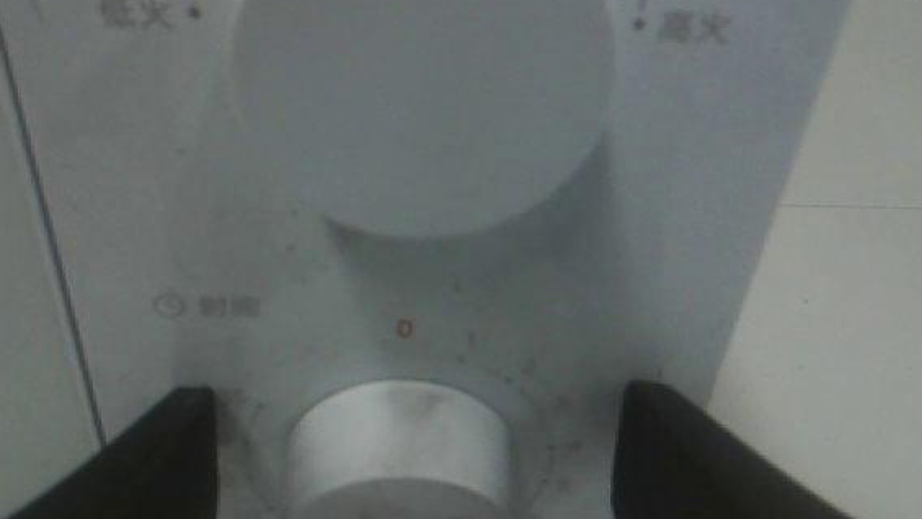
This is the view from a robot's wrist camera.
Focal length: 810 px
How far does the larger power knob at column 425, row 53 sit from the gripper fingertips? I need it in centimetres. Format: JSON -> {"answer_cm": 6.4}
